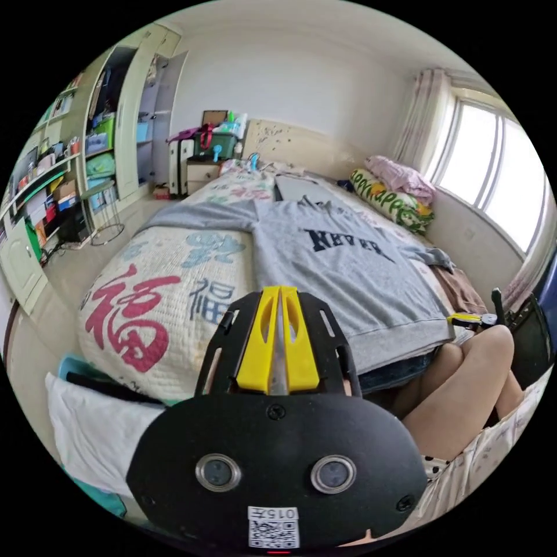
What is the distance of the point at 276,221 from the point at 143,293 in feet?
1.682

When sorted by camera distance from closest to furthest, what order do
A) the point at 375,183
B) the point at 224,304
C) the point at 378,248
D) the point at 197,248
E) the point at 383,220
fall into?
1. the point at 224,304
2. the point at 197,248
3. the point at 378,248
4. the point at 383,220
5. the point at 375,183

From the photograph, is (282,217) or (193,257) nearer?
(193,257)

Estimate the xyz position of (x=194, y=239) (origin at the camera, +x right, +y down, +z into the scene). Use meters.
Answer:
(-0.269, -0.138, 0.457)

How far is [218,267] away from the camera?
38.6 centimetres

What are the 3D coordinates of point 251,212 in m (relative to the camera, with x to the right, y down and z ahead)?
(-0.123, -0.301, 0.642)

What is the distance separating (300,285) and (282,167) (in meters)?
2.139

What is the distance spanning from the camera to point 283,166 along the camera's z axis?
186.4cm

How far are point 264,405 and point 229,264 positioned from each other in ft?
1.276

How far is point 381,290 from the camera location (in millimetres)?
435

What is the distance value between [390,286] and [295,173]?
2041 millimetres

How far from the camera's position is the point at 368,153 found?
198.4cm

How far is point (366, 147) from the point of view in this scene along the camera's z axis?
192.3 centimetres

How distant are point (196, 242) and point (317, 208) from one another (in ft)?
2.126

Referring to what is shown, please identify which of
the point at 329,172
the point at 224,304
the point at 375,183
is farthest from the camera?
the point at 329,172

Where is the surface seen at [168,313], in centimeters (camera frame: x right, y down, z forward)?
(-21.3, 5.4, 26.4)

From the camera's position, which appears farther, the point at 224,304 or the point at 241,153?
the point at 241,153

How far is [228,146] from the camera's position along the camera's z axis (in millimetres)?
1682

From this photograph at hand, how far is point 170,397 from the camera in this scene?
9.12 inches

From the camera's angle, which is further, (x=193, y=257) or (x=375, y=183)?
(x=375, y=183)

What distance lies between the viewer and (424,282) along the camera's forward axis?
21.90 inches

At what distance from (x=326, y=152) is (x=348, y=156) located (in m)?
0.390

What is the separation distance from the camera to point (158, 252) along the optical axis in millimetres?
368
